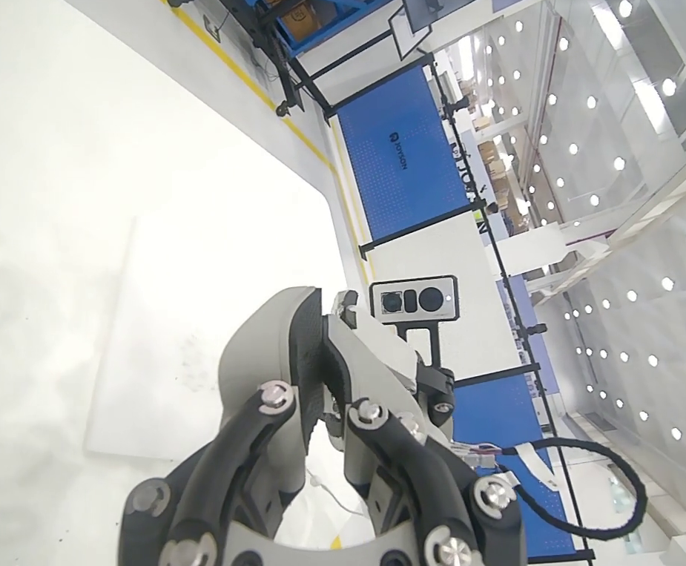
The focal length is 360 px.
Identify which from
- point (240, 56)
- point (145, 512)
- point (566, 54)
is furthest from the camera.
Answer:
point (566, 54)

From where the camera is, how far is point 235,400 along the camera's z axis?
9.5cm

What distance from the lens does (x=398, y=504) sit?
7.6cm

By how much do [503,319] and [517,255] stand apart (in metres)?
2.02

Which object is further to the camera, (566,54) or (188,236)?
(566,54)

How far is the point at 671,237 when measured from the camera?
4201 mm

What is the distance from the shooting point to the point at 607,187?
4695mm

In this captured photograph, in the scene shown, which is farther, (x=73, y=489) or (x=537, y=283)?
(x=537, y=283)

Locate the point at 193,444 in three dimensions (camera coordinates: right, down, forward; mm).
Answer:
(-129, 139, 287)

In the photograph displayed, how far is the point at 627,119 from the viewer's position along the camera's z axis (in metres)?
4.03

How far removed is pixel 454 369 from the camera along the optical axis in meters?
2.95

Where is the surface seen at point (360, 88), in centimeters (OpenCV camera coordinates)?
(17.4, -191.4, 369.0)

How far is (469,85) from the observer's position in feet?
14.77

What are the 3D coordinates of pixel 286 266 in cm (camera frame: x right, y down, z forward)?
(-8.5, -2.4, 53.8)

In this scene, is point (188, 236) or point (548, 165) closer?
point (188, 236)

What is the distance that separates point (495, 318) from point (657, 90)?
10.286 ft

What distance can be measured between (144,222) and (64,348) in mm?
133

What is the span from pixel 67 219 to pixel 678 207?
550.3 cm

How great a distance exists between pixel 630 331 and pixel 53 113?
663.4 cm

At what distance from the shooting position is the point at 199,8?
2.03 metres

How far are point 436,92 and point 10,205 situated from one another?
3.78 meters

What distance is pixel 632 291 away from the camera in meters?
4.96

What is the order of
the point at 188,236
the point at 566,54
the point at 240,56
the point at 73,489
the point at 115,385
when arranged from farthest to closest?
the point at 566,54 > the point at 240,56 > the point at 188,236 > the point at 115,385 > the point at 73,489
